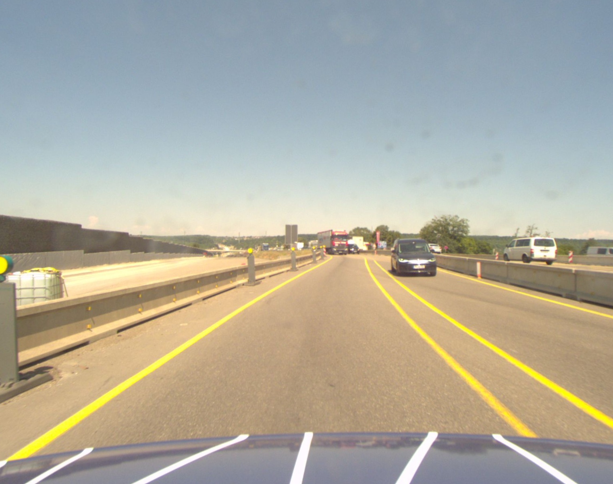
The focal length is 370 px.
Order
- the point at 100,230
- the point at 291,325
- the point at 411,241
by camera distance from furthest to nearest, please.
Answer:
the point at 100,230 → the point at 411,241 → the point at 291,325

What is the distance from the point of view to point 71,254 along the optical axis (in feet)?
130

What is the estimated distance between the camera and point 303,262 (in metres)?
28.7

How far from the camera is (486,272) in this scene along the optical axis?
50.7 feet

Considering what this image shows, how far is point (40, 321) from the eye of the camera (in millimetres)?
5093

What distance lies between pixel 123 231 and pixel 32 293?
180 feet

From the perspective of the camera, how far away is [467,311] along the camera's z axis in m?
8.83

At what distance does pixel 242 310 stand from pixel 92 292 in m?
10.1

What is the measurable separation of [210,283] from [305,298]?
3013 millimetres

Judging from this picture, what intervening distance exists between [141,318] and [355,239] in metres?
72.8

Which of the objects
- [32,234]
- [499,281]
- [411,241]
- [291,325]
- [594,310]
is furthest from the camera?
[32,234]

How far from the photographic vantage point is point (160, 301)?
8.38 meters

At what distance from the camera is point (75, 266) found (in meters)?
40.6

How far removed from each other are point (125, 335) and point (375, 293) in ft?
25.0

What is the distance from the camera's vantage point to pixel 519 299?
10462 mm

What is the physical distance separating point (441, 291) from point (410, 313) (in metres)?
4.40

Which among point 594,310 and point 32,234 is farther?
point 32,234

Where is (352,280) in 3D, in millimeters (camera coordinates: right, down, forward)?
(2123, 1768, 16622)

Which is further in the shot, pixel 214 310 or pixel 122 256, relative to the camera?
pixel 122 256

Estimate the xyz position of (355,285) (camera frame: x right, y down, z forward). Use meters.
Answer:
(1.99, 1.75, 14.64)

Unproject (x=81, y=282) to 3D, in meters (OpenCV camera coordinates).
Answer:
(-13.06, 2.36, 21.40)

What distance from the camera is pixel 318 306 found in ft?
32.8

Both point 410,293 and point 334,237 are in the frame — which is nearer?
point 410,293
